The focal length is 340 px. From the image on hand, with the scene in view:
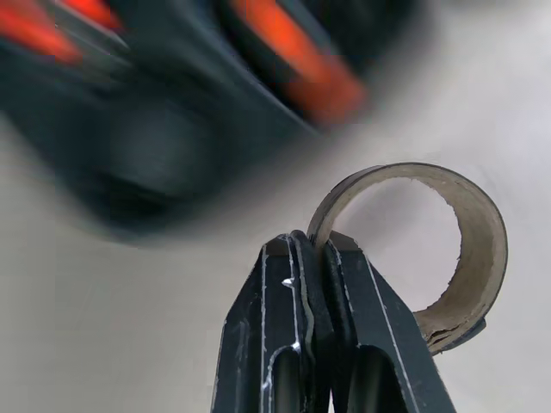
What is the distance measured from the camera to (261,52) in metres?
0.122

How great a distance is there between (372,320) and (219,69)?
0.102 m

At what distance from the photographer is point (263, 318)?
0.061 m

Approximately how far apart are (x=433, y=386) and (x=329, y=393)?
18 mm

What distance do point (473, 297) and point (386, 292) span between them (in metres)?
0.043

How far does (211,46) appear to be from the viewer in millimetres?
124

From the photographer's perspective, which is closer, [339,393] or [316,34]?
[339,393]

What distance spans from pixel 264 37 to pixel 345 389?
0.368 ft

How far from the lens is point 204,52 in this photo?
124mm

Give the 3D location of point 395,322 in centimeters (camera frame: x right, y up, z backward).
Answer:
(2.2, -2.0, -6.1)

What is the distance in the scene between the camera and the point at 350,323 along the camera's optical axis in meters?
0.061

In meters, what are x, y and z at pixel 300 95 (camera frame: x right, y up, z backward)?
(0.011, 0.042, -0.126)

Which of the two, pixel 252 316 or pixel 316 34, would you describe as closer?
pixel 252 316

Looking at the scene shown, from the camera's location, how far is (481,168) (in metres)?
0.130

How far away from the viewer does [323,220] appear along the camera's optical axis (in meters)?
0.089

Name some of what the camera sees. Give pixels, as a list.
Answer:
- tape ring (436, 250)

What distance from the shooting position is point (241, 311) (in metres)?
0.064

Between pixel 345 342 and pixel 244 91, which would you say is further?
pixel 244 91
